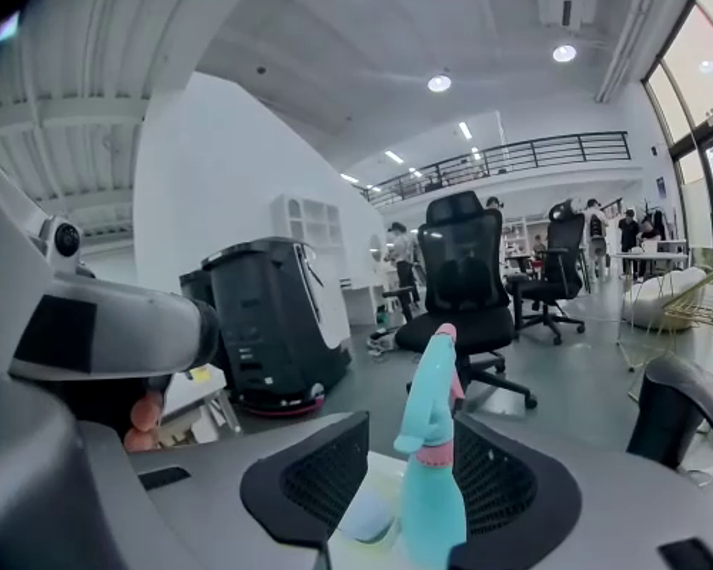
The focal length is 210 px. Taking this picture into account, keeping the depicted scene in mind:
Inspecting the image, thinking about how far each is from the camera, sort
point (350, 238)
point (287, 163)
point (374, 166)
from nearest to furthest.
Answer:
point (287, 163)
point (350, 238)
point (374, 166)

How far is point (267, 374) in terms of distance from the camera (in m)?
1.090

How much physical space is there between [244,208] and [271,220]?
337 millimetres

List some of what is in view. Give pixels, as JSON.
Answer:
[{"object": "teal spray bottle", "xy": [432, 495]}]

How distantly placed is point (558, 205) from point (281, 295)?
6.863 ft

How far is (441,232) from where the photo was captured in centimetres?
111.4

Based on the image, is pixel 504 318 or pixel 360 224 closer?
pixel 504 318

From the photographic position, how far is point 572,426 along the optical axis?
445 mm

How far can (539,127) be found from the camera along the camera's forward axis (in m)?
3.421

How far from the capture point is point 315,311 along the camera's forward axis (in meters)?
1.320

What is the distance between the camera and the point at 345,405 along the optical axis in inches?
42.69

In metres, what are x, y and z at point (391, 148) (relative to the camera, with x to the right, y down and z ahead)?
(0.903, -4.155, 6.011)

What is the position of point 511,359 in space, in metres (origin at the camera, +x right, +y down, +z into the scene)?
(0.975, 0.470, 1.088)

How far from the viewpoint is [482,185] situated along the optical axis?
166.96 inches

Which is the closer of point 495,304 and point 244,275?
point 495,304

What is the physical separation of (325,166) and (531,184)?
14.003 feet

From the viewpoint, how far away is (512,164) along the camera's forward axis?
3755 mm

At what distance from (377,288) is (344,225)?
3.559ft
